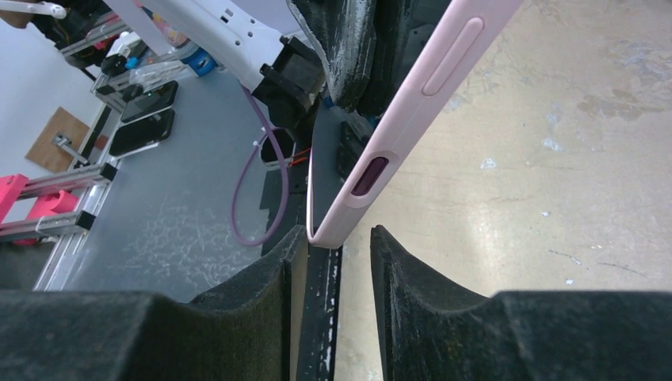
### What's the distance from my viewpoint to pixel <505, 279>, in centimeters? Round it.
34 centimeters

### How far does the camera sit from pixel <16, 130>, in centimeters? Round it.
222 centimeters

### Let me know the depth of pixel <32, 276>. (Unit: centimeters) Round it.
64 centimeters

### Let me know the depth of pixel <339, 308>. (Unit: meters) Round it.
0.39 meters

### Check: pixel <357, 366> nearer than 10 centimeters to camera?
No

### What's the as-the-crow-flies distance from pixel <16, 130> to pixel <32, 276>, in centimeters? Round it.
229 centimeters

